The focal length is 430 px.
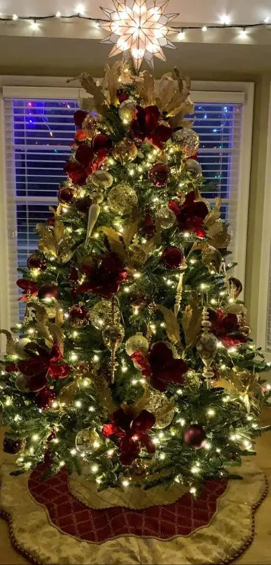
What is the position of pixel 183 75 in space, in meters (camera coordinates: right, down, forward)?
(0.30, -1.30, 2.72)

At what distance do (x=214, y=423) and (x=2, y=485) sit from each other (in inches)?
40.3

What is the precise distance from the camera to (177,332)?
1621 millimetres

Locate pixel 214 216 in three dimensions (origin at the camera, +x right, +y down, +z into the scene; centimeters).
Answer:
(32, -27, 177)

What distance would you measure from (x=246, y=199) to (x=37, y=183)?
1377 mm

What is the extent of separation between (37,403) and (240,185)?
1924mm

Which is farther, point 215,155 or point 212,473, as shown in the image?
point 215,155

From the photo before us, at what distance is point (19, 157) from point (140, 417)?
1945mm

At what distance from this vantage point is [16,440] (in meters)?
1.78

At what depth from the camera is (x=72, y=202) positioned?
1.91 metres

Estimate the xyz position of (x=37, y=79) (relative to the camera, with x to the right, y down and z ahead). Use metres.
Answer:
(-0.60, -1.24, 2.65)

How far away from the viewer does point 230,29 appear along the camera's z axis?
2438 millimetres

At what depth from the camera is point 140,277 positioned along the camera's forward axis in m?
1.70

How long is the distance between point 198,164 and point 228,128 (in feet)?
3.95

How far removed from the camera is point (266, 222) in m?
2.84

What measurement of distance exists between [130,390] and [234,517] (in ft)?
2.25

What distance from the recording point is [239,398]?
181 cm

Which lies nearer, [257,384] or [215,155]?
[257,384]

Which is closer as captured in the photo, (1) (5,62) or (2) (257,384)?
(2) (257,384)

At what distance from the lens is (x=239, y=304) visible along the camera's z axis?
193 cm

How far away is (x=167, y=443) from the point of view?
1794 mm
